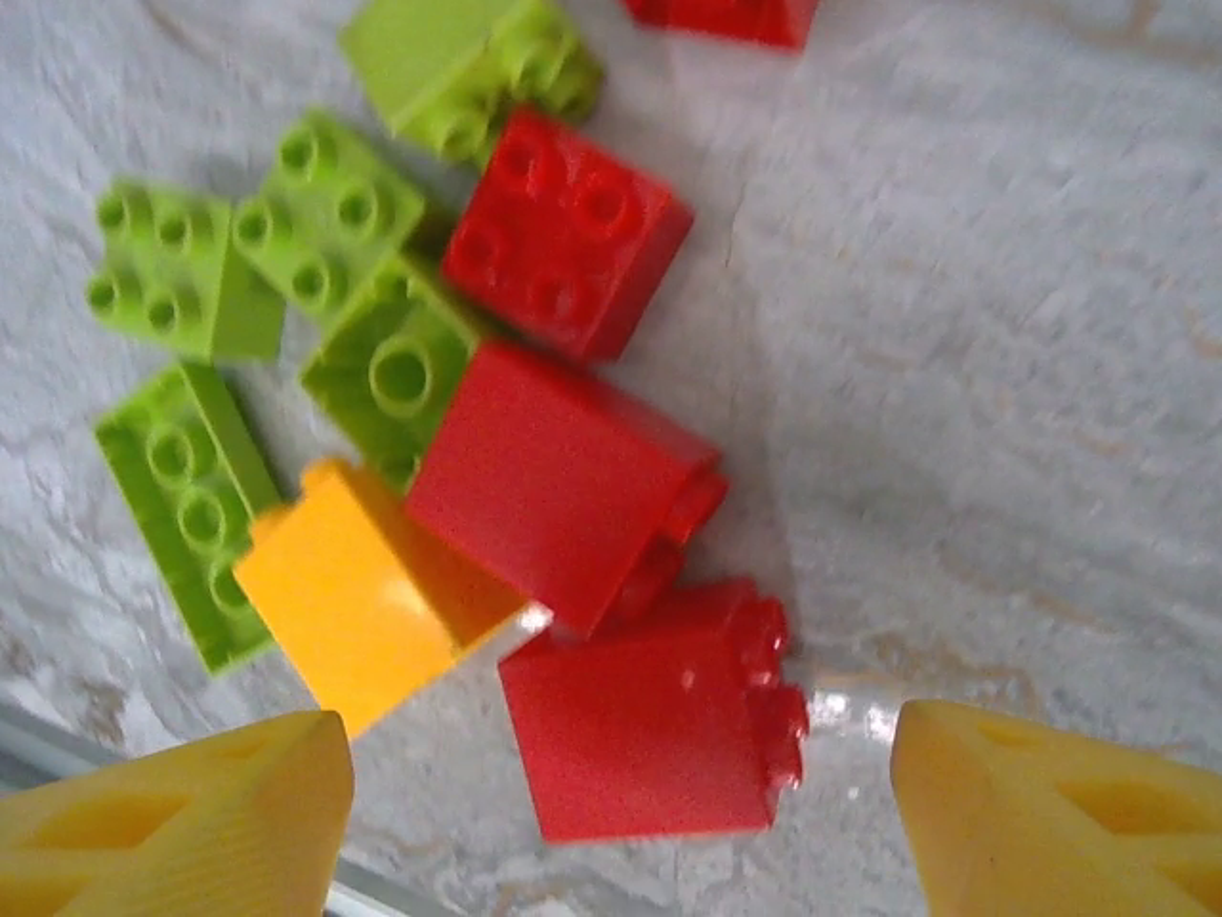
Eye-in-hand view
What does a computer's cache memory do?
It keeps frequently used data close at hand so the processor can reach it faster.
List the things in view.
Toy building bricks, yellow gripper fingers, grey marbled surface
Exceeds 2 inches in width: the red brick near (650, 726)?
No
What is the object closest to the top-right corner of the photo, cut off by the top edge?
A red toy brick
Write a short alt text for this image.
Colourful toy building bricks lie scattered on a grey marbled surface in front of two yellow gripper fingers.
From the image, estimate how long the red brick near (650, 726) really is.
Approximately 1.9 inches
